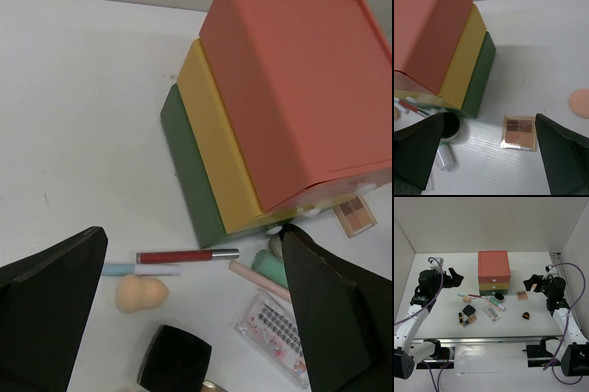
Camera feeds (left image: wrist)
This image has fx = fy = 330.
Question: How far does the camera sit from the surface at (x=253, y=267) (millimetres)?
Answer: ~430 mm

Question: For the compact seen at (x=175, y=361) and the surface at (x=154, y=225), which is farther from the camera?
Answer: The surface at (x=154, y=225)

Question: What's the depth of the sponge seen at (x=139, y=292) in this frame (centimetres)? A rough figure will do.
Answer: ~34 cm

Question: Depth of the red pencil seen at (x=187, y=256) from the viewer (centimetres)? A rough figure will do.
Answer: ~40 cm

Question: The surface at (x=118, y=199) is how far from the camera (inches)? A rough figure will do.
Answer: ~16 in

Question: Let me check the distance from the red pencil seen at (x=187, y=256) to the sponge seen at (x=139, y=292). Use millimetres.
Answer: ~81 mm

